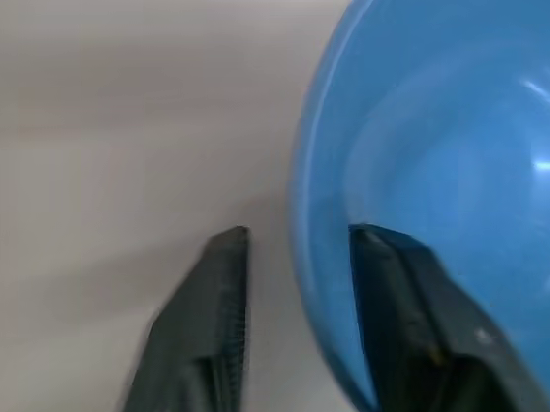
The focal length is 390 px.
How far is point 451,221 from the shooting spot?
128 mm

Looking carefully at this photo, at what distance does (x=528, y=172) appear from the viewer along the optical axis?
13.4cm

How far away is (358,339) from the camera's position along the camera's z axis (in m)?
0.09

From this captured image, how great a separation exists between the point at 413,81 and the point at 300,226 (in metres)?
0.06

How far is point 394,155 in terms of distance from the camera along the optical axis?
11.1 cm

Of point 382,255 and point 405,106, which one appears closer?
point 382,255

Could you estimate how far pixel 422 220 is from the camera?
12.2cm

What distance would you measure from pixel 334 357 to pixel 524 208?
10.0cm

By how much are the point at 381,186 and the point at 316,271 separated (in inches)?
1.77

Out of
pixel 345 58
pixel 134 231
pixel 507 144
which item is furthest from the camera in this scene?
pixel 507 144

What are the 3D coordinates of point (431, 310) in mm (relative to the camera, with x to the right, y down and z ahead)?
(25, 17, 64)

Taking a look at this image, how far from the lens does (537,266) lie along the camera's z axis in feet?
0.45

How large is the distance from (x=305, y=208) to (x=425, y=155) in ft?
0.21

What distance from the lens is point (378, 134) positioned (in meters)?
0.11

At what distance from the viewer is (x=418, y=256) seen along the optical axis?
73 mm

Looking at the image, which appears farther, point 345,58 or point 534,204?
point 534,204

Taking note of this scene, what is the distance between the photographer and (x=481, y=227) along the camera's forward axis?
13.3 centimetres

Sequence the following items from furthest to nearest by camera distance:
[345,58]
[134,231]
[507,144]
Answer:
[507,144]
[134,231]
[345,58]

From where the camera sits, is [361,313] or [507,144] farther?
[507,144]

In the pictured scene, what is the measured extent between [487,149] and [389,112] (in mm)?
45

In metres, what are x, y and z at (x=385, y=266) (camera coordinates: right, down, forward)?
(0.021, 0.011, 0.073)

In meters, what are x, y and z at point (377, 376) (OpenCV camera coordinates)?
(0.019, 0.032, 0.074)

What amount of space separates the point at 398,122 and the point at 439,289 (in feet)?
0.19
